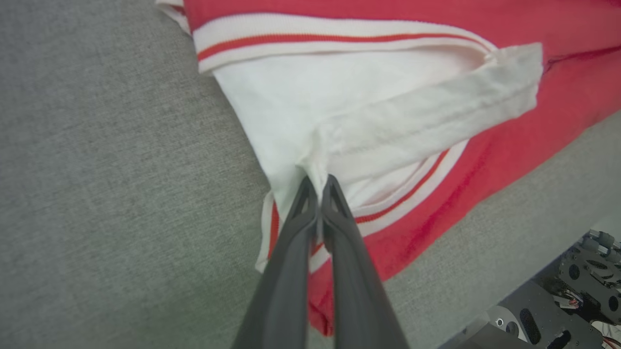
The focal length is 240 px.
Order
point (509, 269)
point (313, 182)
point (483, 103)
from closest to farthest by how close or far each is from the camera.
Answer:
point (313, 182) < point (483, 103) < point (509, 269)

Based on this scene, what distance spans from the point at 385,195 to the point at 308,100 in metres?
0.058

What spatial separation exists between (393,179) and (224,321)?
0.336 feet

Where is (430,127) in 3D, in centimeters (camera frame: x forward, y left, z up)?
(11.2, -5.7, 1.8)

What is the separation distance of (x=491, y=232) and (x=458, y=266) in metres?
0.029

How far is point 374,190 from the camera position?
0.113 m

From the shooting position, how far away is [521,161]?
0.141 metres

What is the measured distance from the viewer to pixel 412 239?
0.406ft

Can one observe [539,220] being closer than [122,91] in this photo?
No

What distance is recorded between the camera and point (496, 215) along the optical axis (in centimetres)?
13.7

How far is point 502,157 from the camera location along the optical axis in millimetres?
136

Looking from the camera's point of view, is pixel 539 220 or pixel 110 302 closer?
pixel 110 302

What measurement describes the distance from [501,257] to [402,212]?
0.078 metres

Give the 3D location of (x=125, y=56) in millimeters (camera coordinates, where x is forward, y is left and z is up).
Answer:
(107, 87, 51)

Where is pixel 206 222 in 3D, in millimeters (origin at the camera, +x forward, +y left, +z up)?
(106, 47, -26)

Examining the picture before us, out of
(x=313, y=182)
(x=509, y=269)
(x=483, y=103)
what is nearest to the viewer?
(x=313, y=182)

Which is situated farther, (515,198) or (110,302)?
(515,198)

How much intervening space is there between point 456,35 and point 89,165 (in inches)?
7.59

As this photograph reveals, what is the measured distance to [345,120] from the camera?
0.107 metres

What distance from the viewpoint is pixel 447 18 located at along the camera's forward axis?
13.2 centimetres

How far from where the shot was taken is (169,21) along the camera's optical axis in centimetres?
11.3

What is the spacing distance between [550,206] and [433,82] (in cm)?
12.0

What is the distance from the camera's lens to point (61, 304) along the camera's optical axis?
93mm
